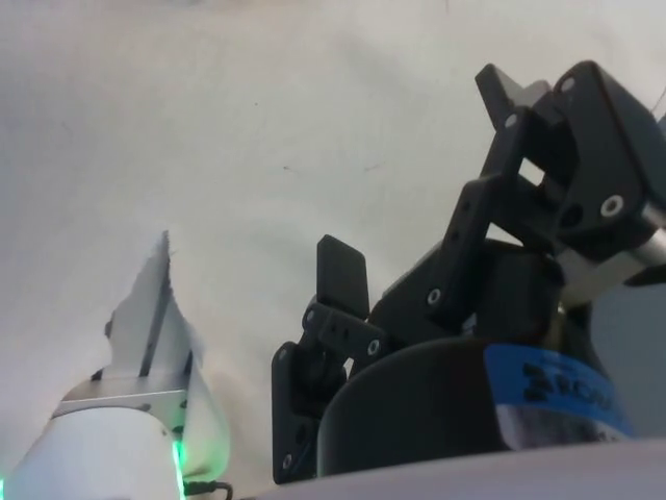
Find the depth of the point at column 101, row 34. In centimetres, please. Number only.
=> 36.5
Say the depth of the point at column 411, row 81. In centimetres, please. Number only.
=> 46.5
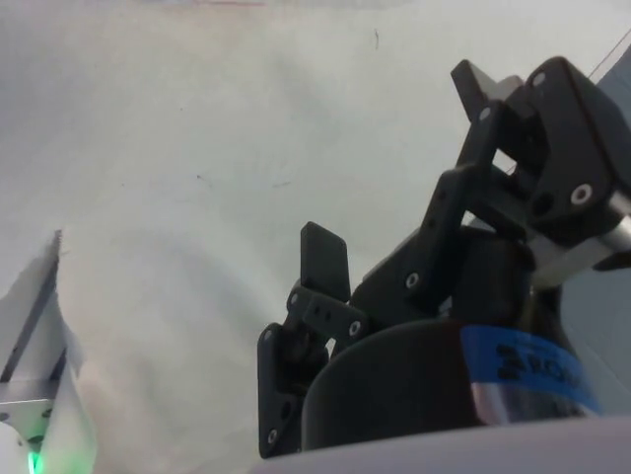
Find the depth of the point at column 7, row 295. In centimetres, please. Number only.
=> 42.6
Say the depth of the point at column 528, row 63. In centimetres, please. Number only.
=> 52.5
